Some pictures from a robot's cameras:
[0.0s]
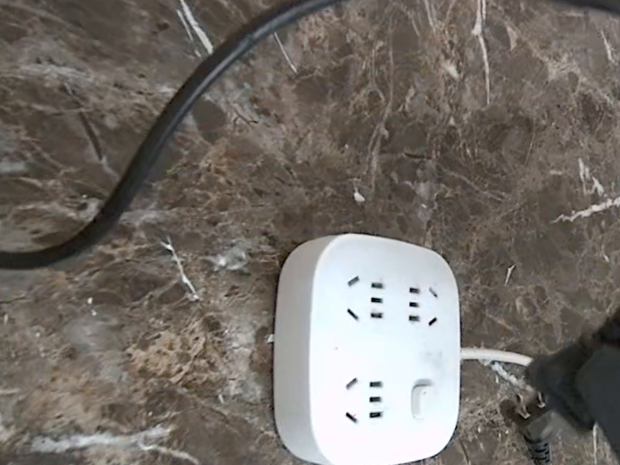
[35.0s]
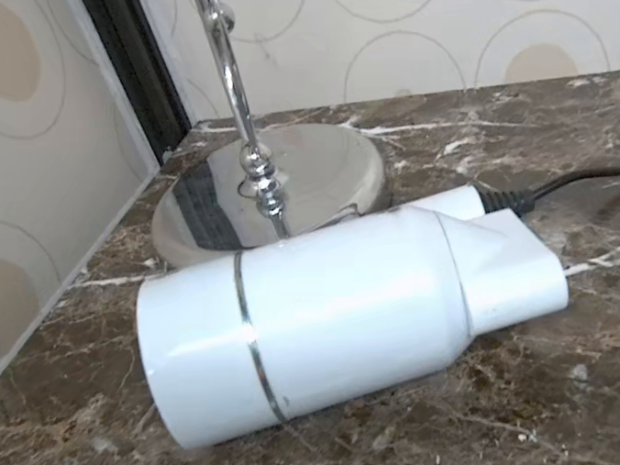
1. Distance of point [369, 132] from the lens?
Roughly 448 mm.
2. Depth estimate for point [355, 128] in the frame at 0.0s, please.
Roughly 326 mm.
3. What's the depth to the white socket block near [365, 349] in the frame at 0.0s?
Roughly 271 mm.
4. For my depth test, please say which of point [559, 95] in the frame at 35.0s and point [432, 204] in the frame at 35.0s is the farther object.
Point [559, 95] in the frame at 35.0s.
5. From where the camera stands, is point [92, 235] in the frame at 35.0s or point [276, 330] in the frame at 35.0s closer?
Point [276, 330] in the frame at 35.0s.
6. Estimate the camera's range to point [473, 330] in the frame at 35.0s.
Roughly 220 mm.
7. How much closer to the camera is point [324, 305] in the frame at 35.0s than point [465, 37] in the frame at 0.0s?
173 mm.
